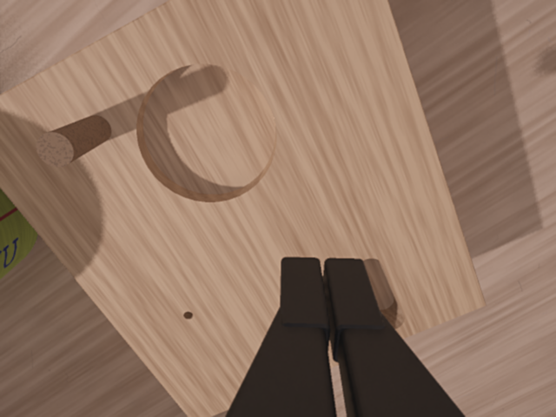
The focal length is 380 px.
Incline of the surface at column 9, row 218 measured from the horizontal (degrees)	90°
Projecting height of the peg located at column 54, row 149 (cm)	3.2 centimetres
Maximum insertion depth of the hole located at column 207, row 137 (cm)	0.9 centimetres
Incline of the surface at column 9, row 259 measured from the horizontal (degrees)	89°
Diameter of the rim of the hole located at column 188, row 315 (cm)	0.4 centimetres
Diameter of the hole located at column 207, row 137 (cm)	5.2 centimetres
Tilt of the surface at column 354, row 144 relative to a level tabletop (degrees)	0°
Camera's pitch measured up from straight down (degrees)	22°
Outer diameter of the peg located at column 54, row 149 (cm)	1.0 centimetres
